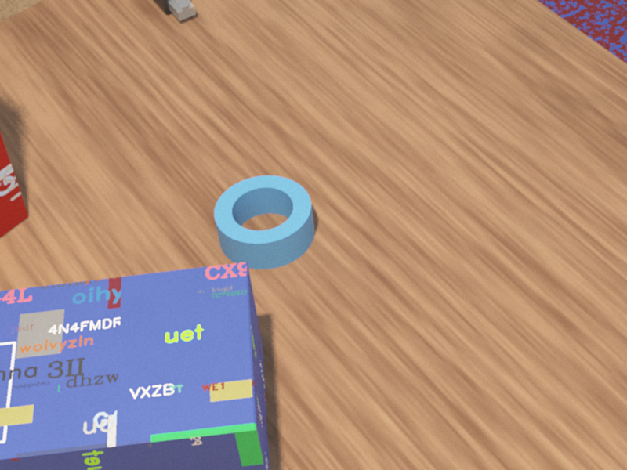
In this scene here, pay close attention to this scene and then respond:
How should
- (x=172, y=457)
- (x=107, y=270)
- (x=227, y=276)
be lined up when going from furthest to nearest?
(x=107, y=270), (x=227, y=276), (x=172, y=457)

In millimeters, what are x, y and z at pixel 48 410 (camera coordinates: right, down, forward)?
(-112, 74, 583)

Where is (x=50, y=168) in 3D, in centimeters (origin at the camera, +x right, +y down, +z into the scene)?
(-14.8, -3.7, 78.1)

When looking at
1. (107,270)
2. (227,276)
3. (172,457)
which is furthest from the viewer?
(107,270)

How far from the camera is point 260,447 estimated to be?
580mm

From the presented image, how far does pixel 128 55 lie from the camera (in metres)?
0.85

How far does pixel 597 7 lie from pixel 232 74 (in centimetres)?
120.1

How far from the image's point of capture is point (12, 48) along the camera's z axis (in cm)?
86.6

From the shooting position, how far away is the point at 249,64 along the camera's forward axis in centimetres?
83.1

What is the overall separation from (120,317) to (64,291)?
0.03m

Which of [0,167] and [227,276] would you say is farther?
[0,167]

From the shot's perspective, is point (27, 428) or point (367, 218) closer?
point (27, 428)

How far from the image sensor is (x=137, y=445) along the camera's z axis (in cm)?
56.8

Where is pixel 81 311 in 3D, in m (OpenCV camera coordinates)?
(-0.104, 0.034, 0.622)

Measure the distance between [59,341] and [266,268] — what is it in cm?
13.6

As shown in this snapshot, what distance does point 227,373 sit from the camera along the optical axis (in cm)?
58.8

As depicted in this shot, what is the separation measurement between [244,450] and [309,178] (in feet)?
0.71

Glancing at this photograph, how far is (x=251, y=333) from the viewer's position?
610 mm

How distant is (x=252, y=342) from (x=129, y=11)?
0.35 m

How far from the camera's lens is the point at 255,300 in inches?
27.36

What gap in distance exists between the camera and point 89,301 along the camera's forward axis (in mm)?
626

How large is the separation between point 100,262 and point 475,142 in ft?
0.70
